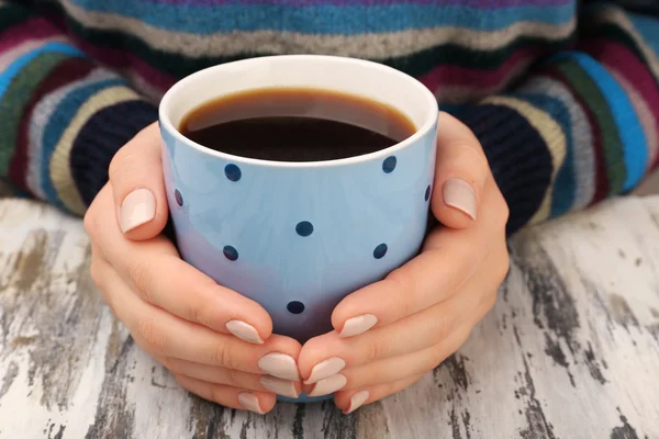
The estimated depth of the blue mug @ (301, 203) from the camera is 35.3 centimeters.
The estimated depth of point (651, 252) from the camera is 51.9 centimeters.
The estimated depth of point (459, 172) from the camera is 42.3 centimeters.
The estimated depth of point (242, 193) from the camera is 35.6 centimeters.
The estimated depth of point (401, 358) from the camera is 41.4 centimeters.
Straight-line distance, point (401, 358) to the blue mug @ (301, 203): 9.9 centimeters.
